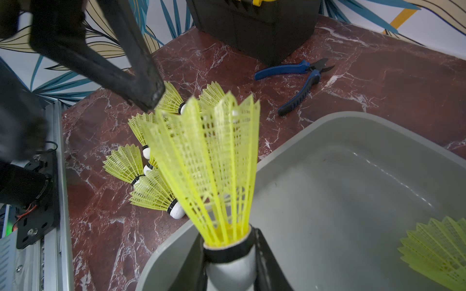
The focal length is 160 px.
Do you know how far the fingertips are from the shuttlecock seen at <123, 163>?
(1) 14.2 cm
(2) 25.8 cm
2
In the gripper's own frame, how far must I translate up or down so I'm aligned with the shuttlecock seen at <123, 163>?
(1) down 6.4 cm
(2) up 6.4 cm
1
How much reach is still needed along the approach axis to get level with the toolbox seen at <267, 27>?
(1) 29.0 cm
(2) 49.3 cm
1
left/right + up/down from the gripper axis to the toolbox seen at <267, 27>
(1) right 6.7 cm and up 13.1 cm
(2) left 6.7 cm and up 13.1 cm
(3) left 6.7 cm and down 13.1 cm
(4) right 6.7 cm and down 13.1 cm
1
